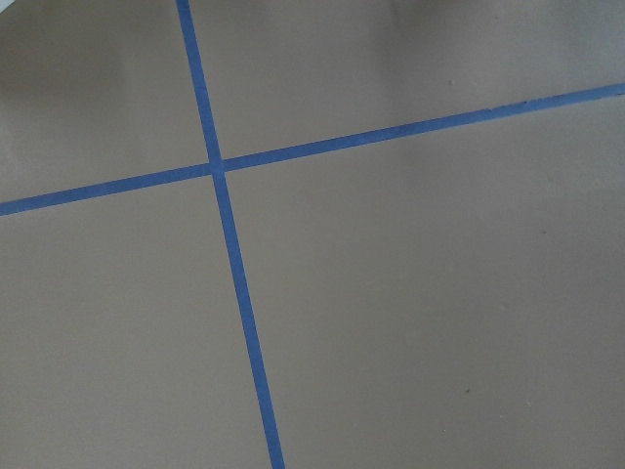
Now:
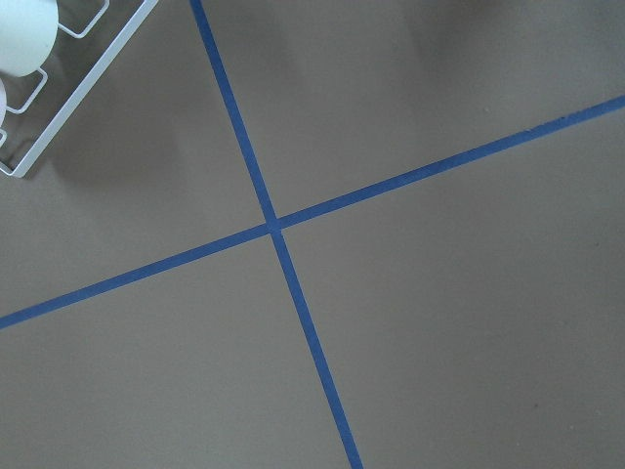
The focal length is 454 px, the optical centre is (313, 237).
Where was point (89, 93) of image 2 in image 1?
out of view
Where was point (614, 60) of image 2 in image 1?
[578, 55]
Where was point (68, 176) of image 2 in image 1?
out of view
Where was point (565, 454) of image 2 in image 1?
[491, 445]
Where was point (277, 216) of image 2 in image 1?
[222, 157]
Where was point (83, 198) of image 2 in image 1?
[2, 105]
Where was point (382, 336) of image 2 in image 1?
[318, 300]
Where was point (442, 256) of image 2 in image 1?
[391, 223]
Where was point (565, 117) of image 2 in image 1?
[527, 102]
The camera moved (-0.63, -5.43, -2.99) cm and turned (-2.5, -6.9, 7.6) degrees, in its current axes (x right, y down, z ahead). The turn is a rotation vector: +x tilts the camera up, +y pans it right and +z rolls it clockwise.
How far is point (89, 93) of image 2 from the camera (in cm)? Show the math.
Match in image 1: out of view, so can't triangulate
Estimated depth ≈ 40.6 cm
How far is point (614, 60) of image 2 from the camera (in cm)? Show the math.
Match in image 1: (578, 55)
Lens distortion: small
Corrected for the turn = (578, 55) rotated by (2.5, 6.9, -7.6) degrees = (632, -25)
Shift in y = -25 − 60 = -85 px
Pixels from centre = -25 − 237 = -262 px
Depth = (focal length × move down − pixels from centre × move ahead) ÷ shift = (454 × (-5.43) − (-262) × (-2.99)) ÷ (-85) = (-2465.22 − 783.38) ÷ (-85) = -3248.6 ÷ (-85) = 38.2 cm
